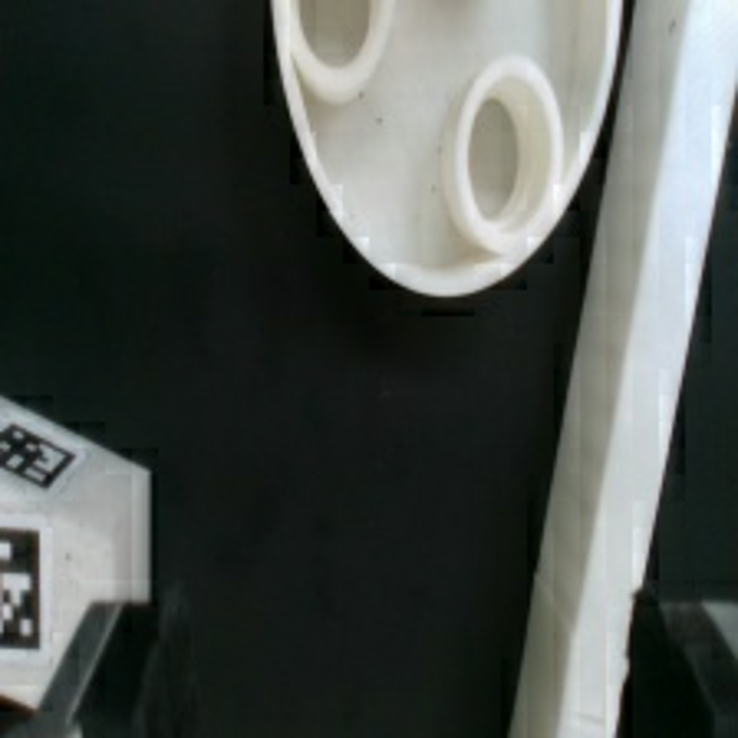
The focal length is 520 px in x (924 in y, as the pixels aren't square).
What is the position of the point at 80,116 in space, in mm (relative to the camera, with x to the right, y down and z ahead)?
(-94, -44, 167)

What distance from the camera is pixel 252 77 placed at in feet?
0.561

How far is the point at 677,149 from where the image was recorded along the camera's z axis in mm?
160

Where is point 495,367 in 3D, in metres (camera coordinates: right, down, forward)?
(0.045, 0.001, 0.191)

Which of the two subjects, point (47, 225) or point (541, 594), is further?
point (541, 594)

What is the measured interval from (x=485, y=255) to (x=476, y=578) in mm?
74

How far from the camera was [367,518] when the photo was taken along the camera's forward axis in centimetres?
19.1

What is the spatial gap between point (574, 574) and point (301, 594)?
3.79 inches

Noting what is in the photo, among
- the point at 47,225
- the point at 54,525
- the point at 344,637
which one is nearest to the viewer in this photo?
the point at 54,525

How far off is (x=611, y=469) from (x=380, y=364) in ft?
0.258

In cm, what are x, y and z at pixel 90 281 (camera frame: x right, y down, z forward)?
(-9.3, -1.5, 17.2)

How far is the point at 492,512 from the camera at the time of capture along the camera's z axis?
0.645 ft

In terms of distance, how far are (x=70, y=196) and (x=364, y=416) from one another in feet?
0.343

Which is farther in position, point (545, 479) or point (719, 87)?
point (545, 479)

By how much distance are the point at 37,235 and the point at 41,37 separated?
0.114 feet

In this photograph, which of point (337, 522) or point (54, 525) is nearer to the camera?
point (54, 525)

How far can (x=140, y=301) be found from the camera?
0.572 feet

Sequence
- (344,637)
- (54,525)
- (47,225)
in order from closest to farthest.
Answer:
(54,525) < (47,225) < (344,637)

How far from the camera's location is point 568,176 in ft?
0.512

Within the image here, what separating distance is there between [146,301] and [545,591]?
15.3 centimetres

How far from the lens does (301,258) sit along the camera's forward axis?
179mm

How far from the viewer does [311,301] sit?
0.181 meters

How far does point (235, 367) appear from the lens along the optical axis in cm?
18.0
